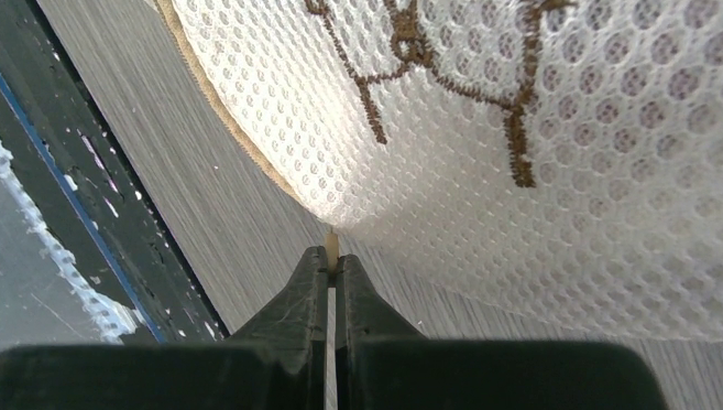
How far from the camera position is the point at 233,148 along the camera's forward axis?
210mm

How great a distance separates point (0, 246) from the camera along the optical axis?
35.6cm

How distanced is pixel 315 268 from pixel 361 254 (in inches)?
3.10

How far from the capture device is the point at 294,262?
224 millimetres

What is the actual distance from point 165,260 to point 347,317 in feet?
0.684

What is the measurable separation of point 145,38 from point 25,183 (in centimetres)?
16.6

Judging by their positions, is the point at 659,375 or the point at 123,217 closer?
the point at 659,375

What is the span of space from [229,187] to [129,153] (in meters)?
0.066

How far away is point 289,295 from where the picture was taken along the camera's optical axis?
0.105m

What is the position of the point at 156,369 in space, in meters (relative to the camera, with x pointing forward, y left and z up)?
(0.033, 0.015, -0.012)

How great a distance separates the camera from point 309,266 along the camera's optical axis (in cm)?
12.9

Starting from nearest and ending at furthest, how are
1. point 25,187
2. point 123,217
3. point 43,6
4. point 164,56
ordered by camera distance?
1. point 164,56
2. point 43,6
3. point 123,217
4. point 25,187

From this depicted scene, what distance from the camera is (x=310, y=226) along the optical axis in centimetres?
20.9

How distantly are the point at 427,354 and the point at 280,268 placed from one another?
201 mm

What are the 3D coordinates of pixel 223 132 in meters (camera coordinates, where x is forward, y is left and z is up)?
(0.209, 0.061, 0.032)

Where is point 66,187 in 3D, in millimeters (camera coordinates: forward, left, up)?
(282, 180, 10)

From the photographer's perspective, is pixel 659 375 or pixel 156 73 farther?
pixel 156 73

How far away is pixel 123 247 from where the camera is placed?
0.933 ft

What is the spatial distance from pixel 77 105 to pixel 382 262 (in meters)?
0.184

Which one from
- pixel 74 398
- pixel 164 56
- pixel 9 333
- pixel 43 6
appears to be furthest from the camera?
pixel 9 333

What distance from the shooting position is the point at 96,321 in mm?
336

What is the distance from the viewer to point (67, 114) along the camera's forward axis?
25.3cm
